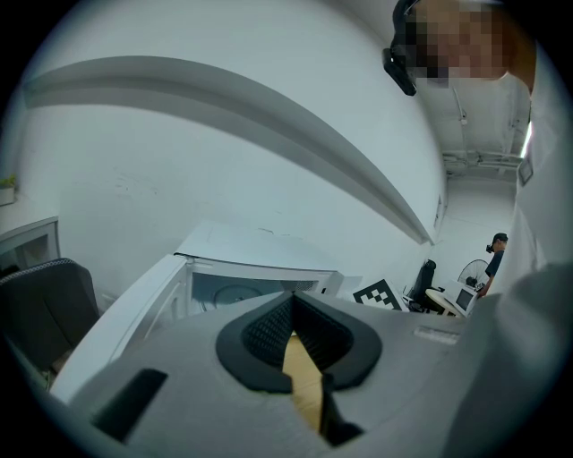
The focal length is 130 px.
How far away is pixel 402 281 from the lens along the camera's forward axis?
1677mm

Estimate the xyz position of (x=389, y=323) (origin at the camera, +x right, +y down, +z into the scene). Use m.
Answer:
(0.054, 0.051, 0.053)

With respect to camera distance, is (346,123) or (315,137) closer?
(346,123)

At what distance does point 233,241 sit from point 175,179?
385mm

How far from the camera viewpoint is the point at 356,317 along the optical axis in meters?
0.065

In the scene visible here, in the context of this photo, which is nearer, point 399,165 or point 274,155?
point 274,155

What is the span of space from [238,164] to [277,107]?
28.2 cm

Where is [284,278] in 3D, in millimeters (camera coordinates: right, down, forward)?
(-9, 107, 275)

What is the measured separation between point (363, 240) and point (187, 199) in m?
1.106

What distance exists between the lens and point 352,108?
1.585ft

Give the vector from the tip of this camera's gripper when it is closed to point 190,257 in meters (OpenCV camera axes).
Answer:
(-0.164, -0.007, 0.075)

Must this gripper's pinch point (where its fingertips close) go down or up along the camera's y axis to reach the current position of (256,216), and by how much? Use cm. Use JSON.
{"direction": "up", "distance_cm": 10.4}

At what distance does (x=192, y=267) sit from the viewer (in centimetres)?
19.0

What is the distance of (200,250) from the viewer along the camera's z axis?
209 millimetres

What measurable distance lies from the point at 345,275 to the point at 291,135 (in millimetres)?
623

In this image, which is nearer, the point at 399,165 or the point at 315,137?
the point at 315,137

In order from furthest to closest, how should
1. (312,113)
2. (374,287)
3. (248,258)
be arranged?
(312,113)
(248,258)
(374,287)

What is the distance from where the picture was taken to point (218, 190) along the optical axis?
498mm

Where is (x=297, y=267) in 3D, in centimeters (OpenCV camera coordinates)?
(2.0, 8.4, 28.7)

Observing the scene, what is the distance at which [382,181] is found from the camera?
28.70 inches

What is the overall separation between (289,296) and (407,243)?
2034 millimetres

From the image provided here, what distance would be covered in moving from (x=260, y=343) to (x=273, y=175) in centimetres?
59.6

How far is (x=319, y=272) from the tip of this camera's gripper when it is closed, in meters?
0.223

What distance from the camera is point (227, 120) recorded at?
441 millimetres

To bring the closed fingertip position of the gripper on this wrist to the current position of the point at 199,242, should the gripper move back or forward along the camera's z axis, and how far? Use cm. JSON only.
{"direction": "forward", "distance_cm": 12.8}

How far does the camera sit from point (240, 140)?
1.588ft

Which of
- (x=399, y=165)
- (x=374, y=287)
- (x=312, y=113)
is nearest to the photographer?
(x=374, y=287)
